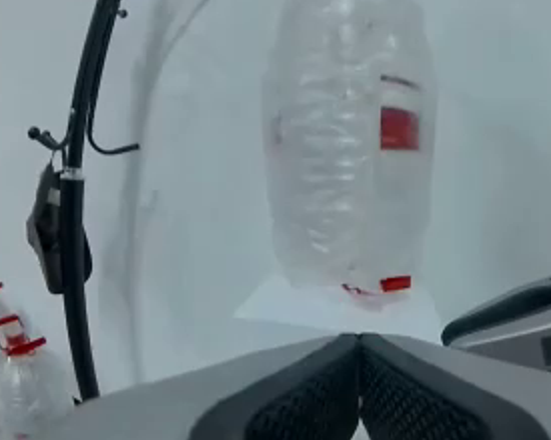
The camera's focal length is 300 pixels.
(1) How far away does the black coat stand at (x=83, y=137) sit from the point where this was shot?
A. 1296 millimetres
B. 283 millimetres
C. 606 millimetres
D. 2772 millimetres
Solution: C. 606 millimetres
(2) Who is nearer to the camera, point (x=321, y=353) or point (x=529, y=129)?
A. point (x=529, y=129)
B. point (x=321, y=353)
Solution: B. point (x=321, y=353)
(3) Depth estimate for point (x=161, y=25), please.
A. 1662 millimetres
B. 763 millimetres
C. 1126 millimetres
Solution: B. 763 millimetres
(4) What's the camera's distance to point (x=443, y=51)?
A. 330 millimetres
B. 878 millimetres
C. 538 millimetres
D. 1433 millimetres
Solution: C. 538 millimetres
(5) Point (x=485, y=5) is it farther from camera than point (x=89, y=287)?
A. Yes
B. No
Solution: B. No
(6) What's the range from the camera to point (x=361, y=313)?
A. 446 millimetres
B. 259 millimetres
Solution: A. 446 millimetres
